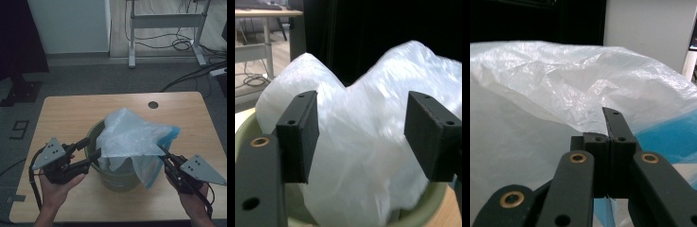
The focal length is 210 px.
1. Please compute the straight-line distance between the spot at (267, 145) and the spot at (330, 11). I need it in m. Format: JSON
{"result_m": 1.66}
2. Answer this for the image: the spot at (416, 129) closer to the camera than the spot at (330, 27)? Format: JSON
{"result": true}
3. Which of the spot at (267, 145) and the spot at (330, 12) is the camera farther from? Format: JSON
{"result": "spot at (330, 12)"}
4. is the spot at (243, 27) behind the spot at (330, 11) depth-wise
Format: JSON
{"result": true}
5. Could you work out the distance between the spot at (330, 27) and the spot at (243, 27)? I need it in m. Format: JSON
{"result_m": 1.75}
